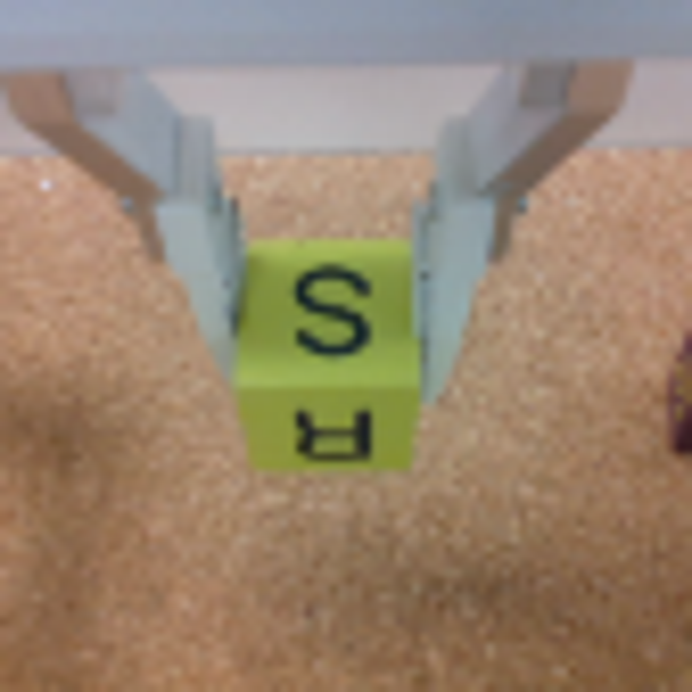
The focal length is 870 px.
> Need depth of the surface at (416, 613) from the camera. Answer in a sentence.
That's 27.8 centimetres.
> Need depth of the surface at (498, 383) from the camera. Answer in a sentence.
That's 33.6 centimetres.
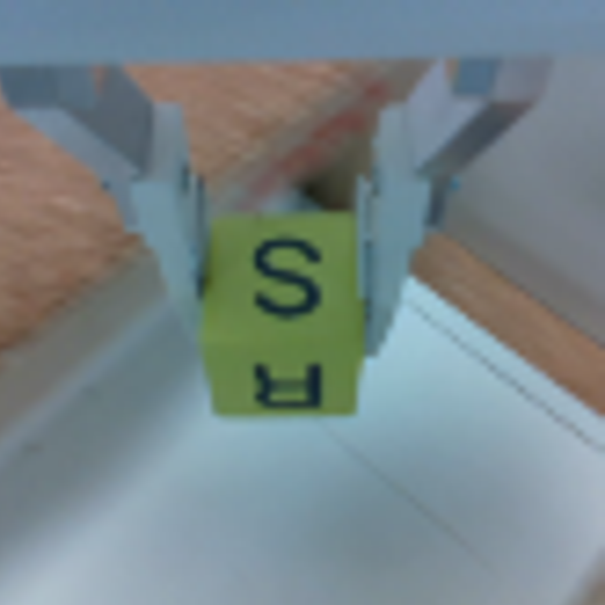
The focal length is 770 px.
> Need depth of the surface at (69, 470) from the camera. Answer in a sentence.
That's 31.4 centimetres.
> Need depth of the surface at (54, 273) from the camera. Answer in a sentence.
That's 23.3 centimetres.
